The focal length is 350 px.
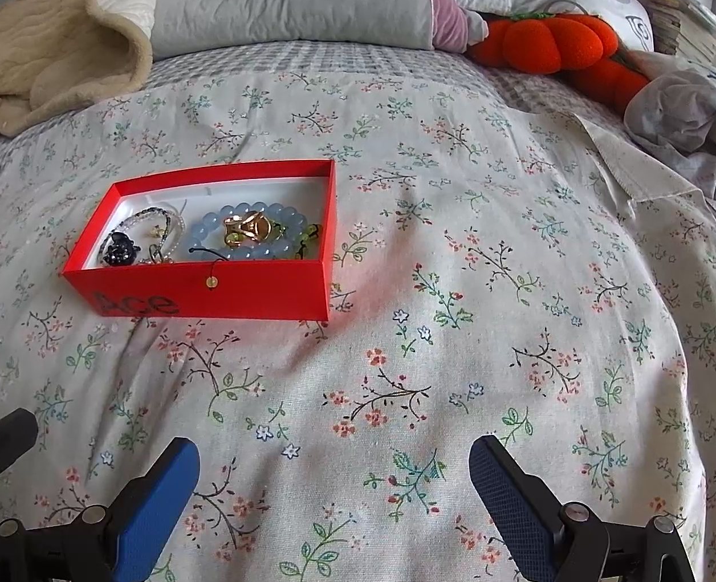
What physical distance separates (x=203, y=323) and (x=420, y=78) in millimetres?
420

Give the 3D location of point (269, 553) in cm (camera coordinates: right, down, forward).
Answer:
(-4.0, 12.1, 12.7)

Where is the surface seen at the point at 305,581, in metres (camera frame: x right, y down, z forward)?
(-0.022, 0.132, 0.119)

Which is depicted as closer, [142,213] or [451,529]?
[451,529]

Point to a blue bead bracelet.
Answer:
[214, 226]

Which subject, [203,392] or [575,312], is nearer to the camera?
[203,392]

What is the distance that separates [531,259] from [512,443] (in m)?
0.150

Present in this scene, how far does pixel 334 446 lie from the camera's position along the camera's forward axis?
169mm

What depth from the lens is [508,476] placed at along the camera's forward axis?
7.9cm

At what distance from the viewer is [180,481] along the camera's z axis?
0.270 feet

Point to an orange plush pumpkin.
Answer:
[544, 41]

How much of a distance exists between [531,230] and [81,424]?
0.375m

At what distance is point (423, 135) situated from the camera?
373 millimetres

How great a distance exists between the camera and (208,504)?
0.469 feet

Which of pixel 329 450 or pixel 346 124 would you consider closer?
pixel 329 450

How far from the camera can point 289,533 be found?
0.446ft

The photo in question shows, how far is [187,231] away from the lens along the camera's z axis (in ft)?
0.702

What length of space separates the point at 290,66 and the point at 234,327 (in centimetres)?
41.4

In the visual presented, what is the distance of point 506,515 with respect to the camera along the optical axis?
0.075 m
